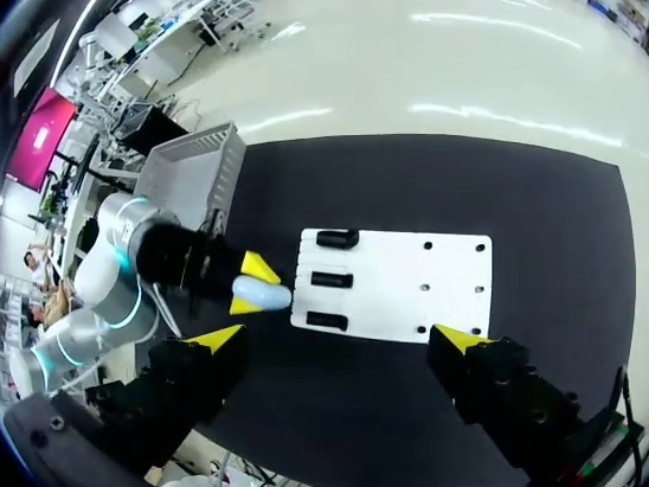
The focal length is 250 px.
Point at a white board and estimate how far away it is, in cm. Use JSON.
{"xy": [410, 286], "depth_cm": 34.4}
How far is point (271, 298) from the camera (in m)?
0.211
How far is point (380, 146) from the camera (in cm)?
41.5
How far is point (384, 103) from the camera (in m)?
1.370
